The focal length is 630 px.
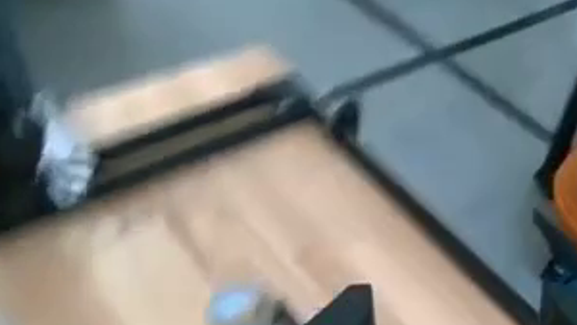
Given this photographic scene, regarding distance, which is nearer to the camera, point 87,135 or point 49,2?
point 87,135

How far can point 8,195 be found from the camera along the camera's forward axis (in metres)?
0.73

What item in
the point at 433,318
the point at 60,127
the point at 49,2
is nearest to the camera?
the point at 433,318

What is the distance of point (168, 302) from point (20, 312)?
0.14 metres

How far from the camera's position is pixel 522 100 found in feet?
7.77

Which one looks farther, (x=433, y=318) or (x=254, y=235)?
(x=254, y=235)

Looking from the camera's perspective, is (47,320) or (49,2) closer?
(47,320)

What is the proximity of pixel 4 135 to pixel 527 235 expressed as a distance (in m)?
1.57

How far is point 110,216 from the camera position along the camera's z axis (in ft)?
2.48

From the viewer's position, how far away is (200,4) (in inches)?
106.53

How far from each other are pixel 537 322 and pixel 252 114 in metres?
0.46

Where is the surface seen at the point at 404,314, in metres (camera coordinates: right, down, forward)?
(0.123, 0.161, 0.646)

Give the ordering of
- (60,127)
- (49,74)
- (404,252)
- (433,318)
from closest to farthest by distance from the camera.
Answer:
(433,318) < (404,252) < (60,127) < (49,74)

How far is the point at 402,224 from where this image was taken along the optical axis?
74.1 centimetres

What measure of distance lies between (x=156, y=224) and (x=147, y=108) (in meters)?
0.20

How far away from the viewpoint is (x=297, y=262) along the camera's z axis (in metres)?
0.70

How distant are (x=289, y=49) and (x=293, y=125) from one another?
1695 mm

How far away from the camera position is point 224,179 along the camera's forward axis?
2.624 feet

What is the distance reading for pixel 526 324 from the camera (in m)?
0.62

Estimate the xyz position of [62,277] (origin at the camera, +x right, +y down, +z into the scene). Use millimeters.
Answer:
(-231, 122, 692)

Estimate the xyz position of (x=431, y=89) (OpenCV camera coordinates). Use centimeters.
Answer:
(55.3, -28.0, 240.6)

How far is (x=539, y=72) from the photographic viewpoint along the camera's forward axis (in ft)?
8.28

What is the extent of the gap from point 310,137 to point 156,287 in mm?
295
